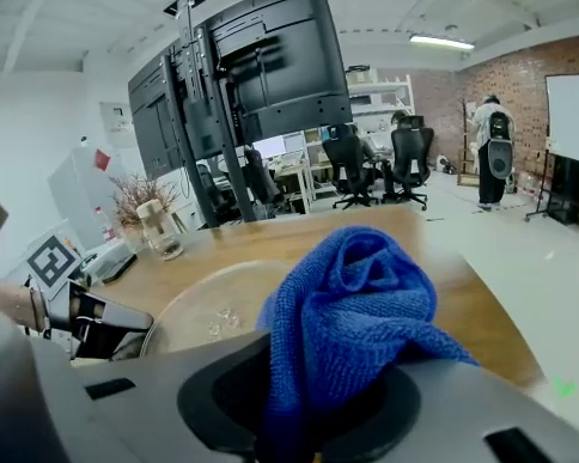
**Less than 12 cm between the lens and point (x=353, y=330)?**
yes

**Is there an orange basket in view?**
no

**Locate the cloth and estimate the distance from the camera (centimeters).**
(x=341, y=308), 9 cm

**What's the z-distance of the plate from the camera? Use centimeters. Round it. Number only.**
25

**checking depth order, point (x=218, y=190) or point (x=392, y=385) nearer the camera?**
point (x=392, y=385)

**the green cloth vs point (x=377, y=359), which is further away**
green cloth not found

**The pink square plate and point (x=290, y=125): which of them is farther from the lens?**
no pink square plate in this image

